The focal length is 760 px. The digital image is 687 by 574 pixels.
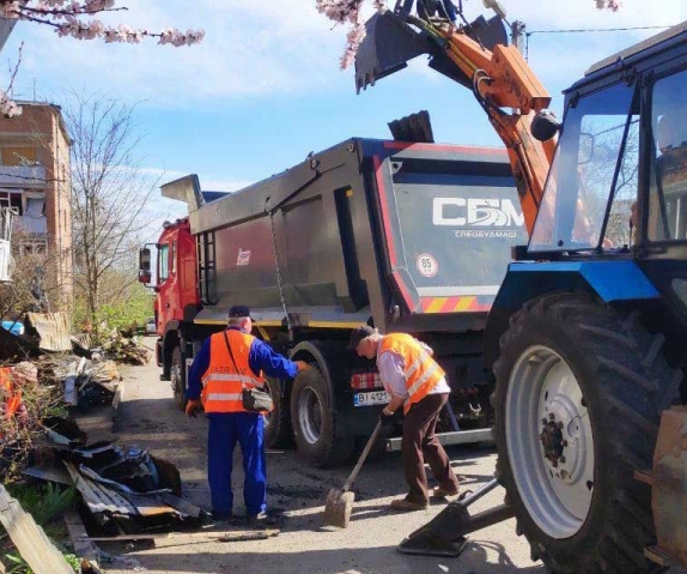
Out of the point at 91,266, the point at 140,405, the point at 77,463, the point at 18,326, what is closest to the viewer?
the point at 77,463

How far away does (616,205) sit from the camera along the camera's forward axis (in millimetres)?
3849

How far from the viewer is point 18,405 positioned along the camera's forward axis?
5.96 meters

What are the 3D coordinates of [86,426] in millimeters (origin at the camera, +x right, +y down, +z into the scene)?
(-3437, 1858, 10104)

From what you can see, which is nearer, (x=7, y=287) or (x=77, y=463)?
(x=77, y=463)

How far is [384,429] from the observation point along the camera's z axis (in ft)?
22.4

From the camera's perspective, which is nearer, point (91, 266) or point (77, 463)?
point (77, 463)

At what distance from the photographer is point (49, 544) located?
8.76ft

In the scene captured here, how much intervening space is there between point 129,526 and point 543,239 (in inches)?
136

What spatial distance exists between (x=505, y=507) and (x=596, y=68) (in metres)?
2.43

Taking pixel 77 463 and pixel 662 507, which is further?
pixel 77 463

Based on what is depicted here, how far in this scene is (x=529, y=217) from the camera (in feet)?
20.8

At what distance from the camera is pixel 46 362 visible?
349 inches

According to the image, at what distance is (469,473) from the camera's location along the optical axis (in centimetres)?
703

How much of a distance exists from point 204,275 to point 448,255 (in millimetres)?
5186

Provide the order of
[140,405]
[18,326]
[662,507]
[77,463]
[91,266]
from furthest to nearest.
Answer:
[91,266], [18,326], [140,405], [77,463], [662,507]

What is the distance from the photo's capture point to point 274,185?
829 centimetres

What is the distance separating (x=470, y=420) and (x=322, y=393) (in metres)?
1.49

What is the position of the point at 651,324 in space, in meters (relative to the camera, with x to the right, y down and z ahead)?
(1.46, 0.17, 3.65)

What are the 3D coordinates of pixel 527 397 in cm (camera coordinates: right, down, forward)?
(99, 59, 415)

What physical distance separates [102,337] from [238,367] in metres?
17.1

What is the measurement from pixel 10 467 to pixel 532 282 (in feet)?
13.7

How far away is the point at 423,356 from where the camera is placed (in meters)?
6.05
